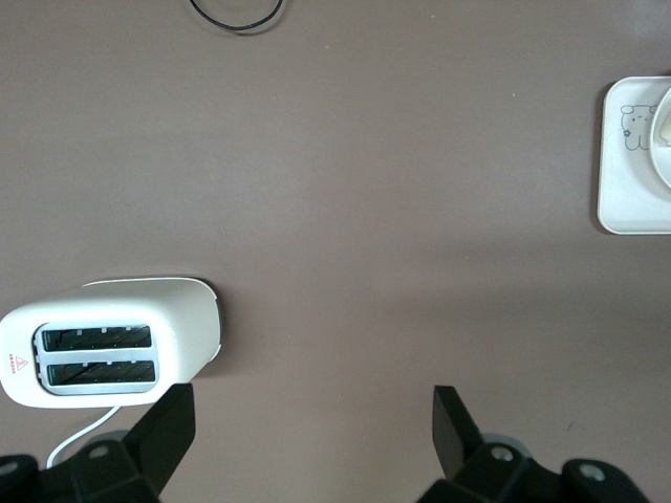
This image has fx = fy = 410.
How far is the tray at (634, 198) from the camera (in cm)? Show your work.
Physical size ≈ 22.4 cm
Edge pixels: (634, 77), (634, 234)
Size in pixels = 234 − 77 = 157 px
Distance = focal length × physical size / size in pixels = 410 × 22.4 / 157 = 58.5 cm
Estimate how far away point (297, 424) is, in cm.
63.9
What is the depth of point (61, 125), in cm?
59.8
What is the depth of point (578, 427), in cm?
63.0
